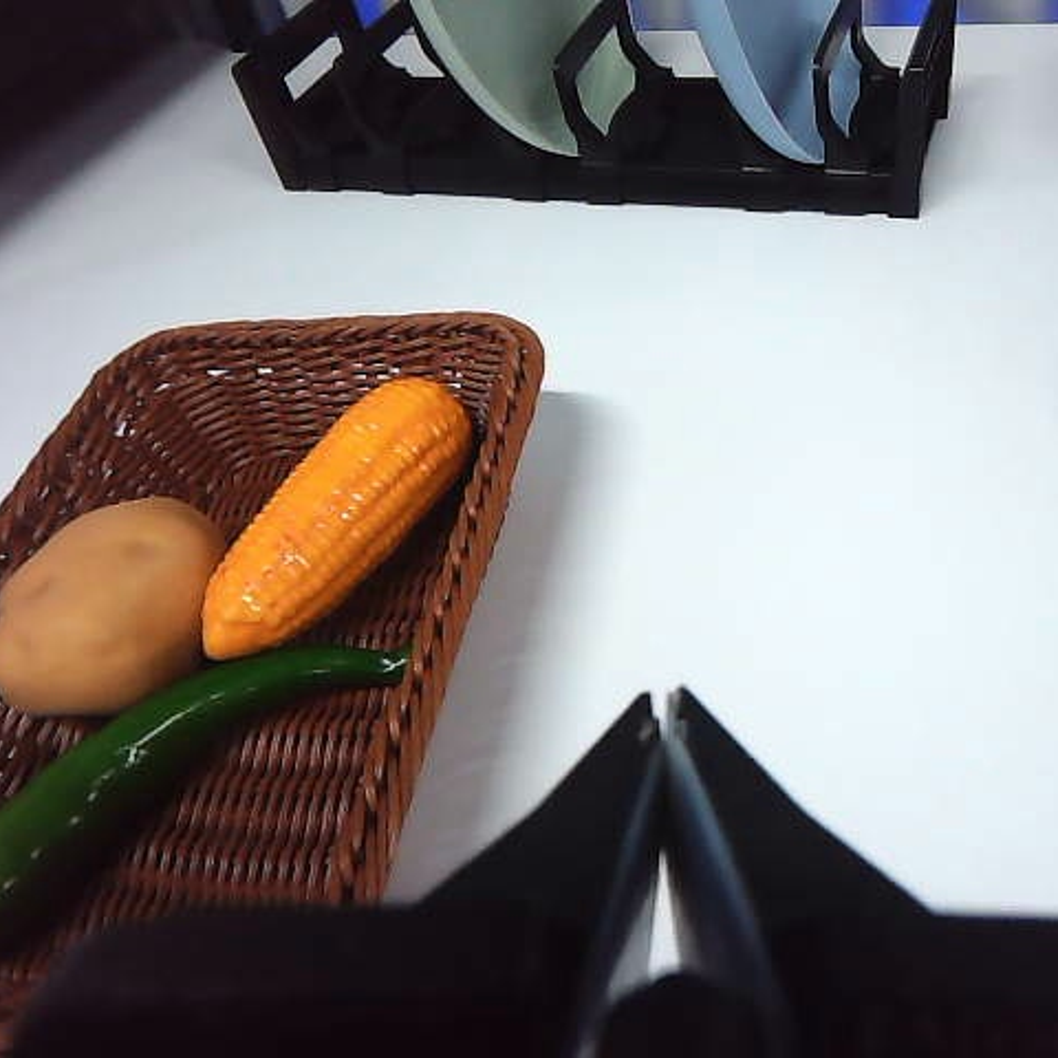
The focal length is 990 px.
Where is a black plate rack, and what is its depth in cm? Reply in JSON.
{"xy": [605, 133], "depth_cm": 56.7}
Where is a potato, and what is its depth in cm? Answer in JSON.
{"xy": [102, 600], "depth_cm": 31.2}
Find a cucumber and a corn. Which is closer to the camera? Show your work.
Cucumber: pixel (106, 772), depth ≈ 30.1 cm
Corn: pixel (340, 512), depth ≈ 34.1 cm
Depths: 30.1 < 34.1
Answer: cucumber
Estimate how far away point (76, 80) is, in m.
0.77
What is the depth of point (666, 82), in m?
0.60
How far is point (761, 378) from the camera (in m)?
0.45
